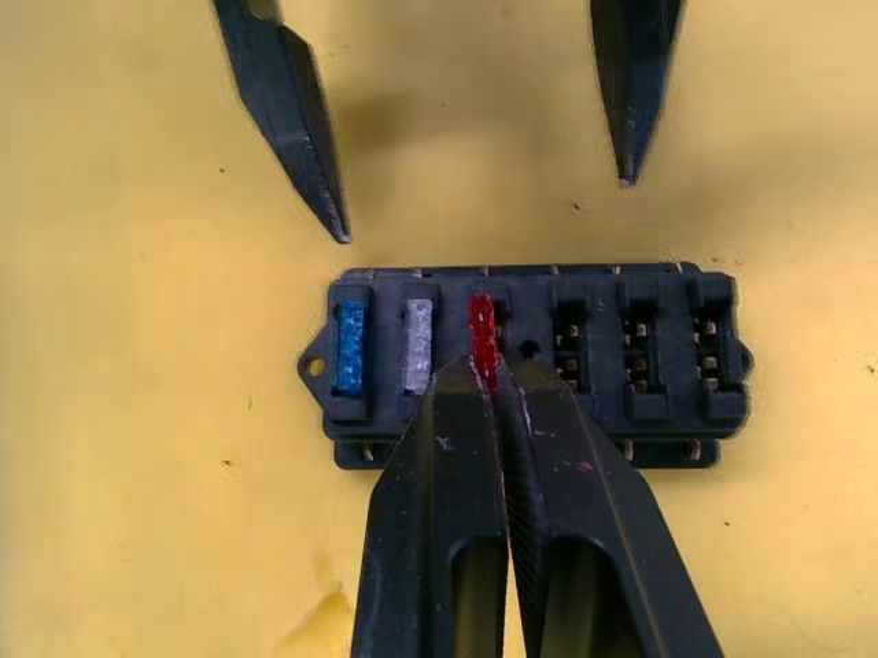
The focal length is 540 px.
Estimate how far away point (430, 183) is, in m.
0.15
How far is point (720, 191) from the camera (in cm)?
14.4
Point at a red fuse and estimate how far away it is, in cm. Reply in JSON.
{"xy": [486, 355], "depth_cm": 10.6}
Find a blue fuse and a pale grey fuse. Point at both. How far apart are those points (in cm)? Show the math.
Blue fuse: pixel (351, 314), depth ≈ 12.1 cm
Pale grey fuse: pixel (419, 309), depth ≈ 12.1 cm
Difference in the image plane ≈ 1.5 cm
Depth difference = 12.1 − 12.1 = 0.0 cm
Distance = √(difference in the image plane² + depth difference²) = √(1.5² + 0.0²) = 1.5 cm
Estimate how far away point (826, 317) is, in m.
0.14
